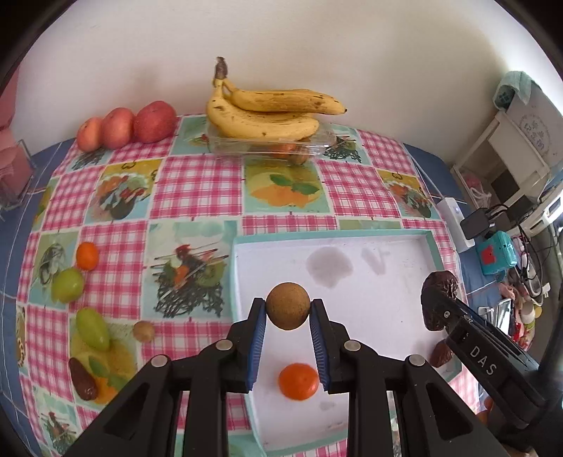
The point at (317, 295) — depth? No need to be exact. Depth: 24 centimeters.
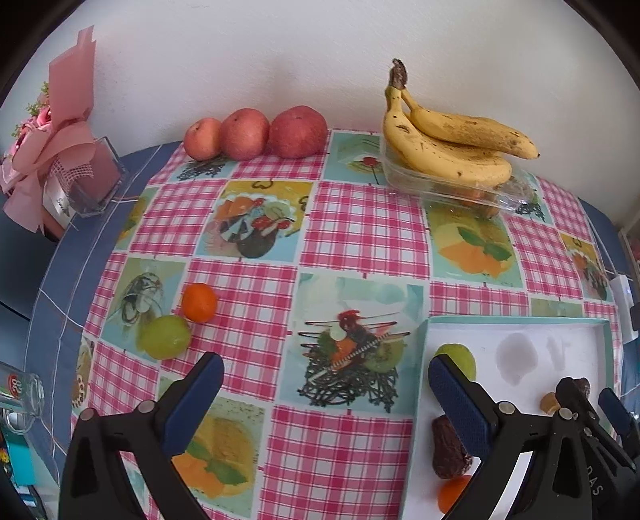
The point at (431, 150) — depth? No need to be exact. Depth: 21 centimeters.
